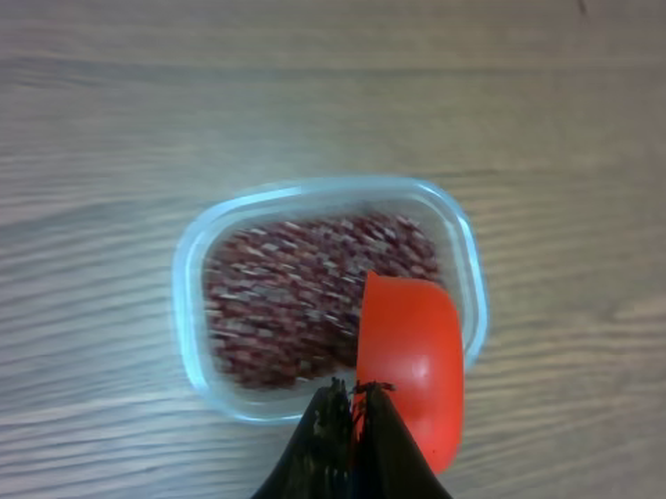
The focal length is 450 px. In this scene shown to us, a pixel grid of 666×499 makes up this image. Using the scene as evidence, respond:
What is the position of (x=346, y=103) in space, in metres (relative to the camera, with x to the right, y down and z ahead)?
(0.010, -0.105, 0.322)

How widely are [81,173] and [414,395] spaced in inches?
10.42

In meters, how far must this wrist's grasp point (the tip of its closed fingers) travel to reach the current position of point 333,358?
0.171

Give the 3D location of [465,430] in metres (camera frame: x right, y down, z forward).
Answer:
(0.090, 0.122, 0.299)

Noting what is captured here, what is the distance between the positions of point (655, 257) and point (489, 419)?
190 mm

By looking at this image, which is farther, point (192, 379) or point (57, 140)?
point (57, 140)

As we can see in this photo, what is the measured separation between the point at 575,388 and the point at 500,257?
0.360 ft

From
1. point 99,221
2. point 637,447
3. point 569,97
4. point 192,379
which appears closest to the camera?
point 192,379

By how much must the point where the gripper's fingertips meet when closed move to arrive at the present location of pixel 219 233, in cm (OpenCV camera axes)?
(-6.3, -4.3, 13.9)

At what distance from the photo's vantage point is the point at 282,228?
0.875ft

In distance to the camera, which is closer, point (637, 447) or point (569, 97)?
point (637, 447)

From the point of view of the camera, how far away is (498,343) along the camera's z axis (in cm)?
31.1

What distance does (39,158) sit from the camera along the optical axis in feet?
0.949

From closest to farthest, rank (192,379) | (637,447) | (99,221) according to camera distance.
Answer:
(192,379) < (99,221) < (637,447)

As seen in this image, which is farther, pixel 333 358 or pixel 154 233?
pixel 154 233

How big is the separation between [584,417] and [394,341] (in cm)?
27.1

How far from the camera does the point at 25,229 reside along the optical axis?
282 millimetres

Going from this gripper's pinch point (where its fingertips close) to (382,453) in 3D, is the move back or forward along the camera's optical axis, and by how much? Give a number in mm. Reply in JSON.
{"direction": "back", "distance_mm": 29}

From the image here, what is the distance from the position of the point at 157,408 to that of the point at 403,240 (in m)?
0.178

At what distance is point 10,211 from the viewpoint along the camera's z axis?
0.283 m

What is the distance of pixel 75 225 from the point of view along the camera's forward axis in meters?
0.286

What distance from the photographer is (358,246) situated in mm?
272

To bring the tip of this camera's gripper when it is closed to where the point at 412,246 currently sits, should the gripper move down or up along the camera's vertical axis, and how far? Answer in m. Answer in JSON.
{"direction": "up", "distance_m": 0.036}

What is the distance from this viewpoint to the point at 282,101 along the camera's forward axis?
0.316m

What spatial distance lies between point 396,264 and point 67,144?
219 mm

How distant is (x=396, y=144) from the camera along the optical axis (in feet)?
1.059

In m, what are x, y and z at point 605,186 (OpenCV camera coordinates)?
(0.218, -0.050, 0.343)
